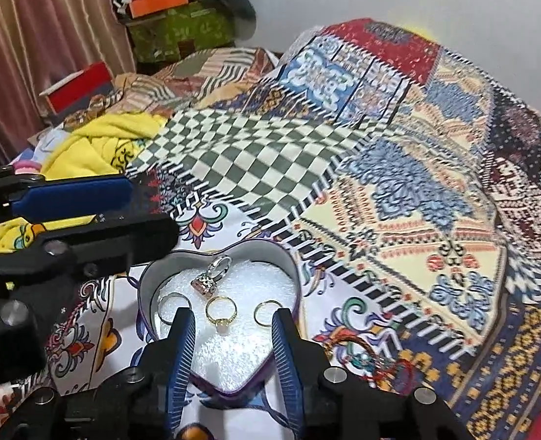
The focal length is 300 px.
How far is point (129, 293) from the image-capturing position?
0.663 feet

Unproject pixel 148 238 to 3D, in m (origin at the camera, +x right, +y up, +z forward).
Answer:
(-0.045, -0.006, 0.105)

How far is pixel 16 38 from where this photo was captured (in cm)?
94.9

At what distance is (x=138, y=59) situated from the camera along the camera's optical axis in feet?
4.909

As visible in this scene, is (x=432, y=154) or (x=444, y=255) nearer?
(x=444, y=255)

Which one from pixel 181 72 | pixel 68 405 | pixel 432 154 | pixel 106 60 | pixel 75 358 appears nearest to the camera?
pixel 68 405

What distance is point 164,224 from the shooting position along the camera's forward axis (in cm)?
11.0

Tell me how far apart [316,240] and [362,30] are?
1.856ft

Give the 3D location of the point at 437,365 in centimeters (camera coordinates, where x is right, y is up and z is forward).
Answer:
(11.6, -9.2, 16.3)

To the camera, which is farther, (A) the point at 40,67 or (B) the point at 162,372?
(A) the point at 40,67

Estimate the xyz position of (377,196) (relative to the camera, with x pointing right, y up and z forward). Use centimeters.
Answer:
(8.9, 2.0, 23.9)

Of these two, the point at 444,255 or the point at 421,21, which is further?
the point at 421,21

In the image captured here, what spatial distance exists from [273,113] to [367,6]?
43.53 inches

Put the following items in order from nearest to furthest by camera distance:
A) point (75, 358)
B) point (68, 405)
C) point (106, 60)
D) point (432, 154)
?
point (68, 405)
point (75, 358)
point (432, 154)
point (106, 60)

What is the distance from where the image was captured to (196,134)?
0.366 m

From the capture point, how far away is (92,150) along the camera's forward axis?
1.385ft

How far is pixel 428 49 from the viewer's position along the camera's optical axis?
0.536 m

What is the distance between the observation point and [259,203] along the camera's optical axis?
0.249m

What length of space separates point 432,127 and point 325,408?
0.511 m

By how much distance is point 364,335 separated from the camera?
18.8cm

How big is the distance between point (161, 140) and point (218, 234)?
0.652 ft

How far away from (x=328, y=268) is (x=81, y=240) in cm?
17.0

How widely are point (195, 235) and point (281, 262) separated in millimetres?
81
